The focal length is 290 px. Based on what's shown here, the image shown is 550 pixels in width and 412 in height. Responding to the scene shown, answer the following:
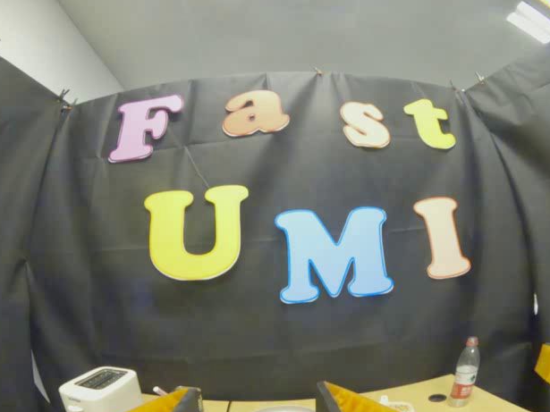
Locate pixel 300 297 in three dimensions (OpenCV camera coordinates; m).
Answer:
(0.081, 0.322, 0.850)

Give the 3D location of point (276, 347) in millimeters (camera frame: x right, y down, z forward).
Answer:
(10, 498, 792)

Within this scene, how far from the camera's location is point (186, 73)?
2.374 m

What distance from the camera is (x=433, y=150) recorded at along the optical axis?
1.064m

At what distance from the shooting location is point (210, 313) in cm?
82.0

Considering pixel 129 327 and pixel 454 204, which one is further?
pixel 454 204

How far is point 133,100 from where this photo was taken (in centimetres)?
113.9

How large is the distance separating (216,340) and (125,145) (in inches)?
36.03

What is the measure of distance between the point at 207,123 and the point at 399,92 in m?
0.887

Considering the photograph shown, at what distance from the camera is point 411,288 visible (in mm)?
854

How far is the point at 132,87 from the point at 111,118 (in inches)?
71.11

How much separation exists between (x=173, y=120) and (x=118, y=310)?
85.5 centimetres

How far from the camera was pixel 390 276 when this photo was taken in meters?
0.873

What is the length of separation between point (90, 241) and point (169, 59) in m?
2.157

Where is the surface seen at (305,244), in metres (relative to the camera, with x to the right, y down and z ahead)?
(0.099, 0.139, 0.909)

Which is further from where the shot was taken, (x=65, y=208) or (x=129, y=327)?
(x=65, y=208)

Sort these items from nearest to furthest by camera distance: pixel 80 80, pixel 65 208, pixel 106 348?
1. pixel 106 348
2. pixel 65 208
3. pixel 80 80

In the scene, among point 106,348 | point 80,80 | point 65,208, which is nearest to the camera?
point 106,348

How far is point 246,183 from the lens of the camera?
0.977 m

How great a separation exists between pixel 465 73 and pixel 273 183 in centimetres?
257.7

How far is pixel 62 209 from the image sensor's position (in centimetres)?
88.2

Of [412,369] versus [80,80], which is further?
[80,80]

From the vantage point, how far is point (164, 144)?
3.390ft
